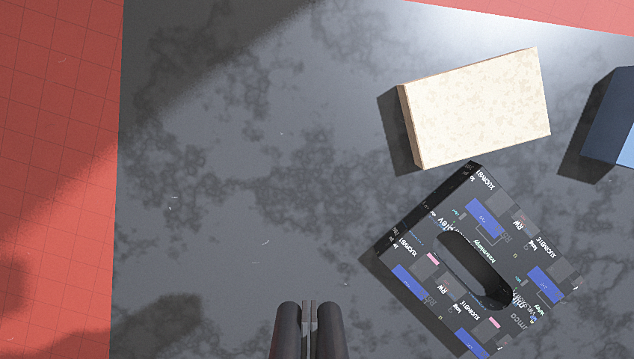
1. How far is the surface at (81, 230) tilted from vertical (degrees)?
Approximately 90°.
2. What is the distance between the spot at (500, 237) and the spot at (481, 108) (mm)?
Approximately 83 millimeters.
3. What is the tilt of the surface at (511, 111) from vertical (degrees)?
Approximately 90°.
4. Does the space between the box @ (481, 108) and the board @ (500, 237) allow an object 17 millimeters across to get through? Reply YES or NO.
NO.
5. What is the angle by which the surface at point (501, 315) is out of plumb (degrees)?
Approximately 90°.
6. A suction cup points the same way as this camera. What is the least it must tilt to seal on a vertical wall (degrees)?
Approximately 78°.
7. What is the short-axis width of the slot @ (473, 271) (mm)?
Approximately 21 millimeters.
